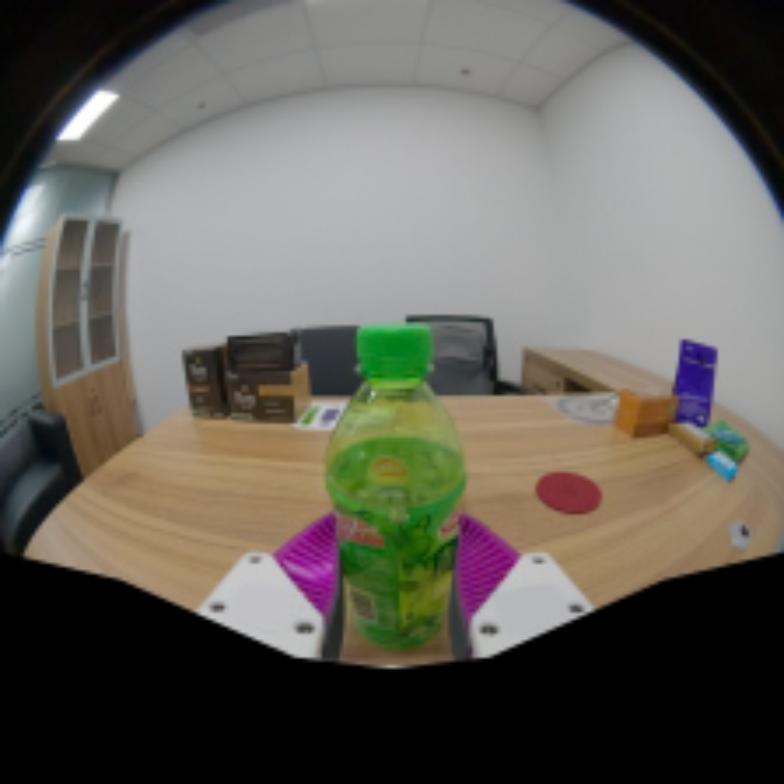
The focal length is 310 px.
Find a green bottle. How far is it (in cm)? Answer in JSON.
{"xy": [397, 467], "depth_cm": 9.3}
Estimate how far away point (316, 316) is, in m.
1.682
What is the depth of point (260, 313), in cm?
166.5
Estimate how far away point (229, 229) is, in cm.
150.4
